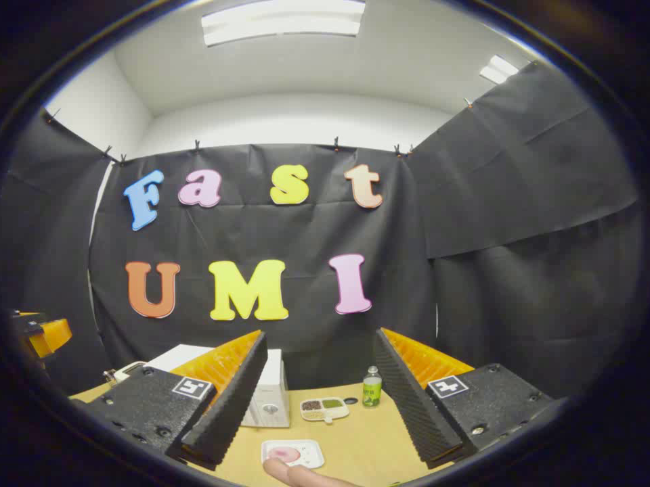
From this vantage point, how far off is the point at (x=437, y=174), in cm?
Somewhere near 90.5cm.

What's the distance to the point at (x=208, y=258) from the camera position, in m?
About 0.829m.

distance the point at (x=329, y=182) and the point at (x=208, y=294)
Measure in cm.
Roughly 80.3cm in a straight line.

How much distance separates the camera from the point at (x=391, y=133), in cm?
It's roughly 138.1cm from the lens.

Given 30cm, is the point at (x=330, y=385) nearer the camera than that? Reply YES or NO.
NO

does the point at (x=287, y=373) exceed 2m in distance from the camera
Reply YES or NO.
NO

